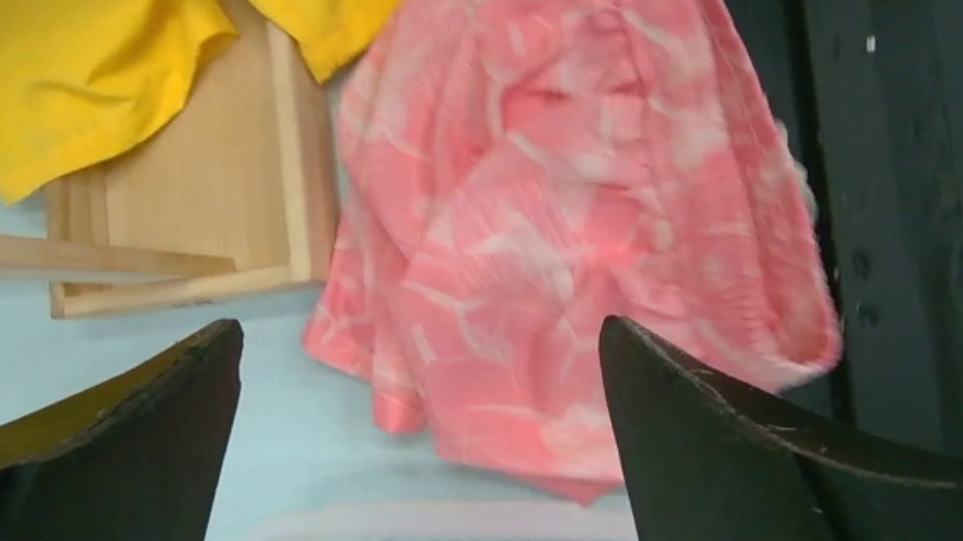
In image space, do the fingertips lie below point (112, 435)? No.
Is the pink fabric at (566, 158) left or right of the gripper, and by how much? Right: 7.9 cm.
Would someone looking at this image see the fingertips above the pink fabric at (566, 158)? No.
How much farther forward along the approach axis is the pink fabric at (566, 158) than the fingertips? 19.1 cm.
